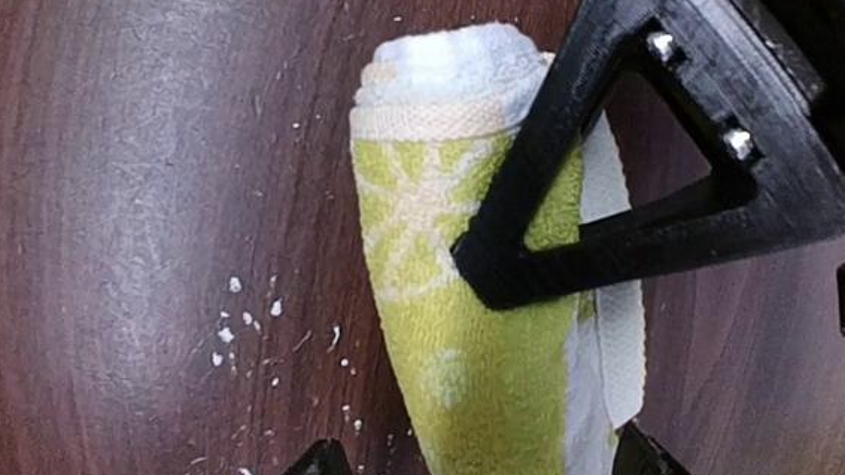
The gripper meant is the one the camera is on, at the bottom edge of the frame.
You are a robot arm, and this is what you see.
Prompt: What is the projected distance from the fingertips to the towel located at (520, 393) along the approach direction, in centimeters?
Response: 1.4

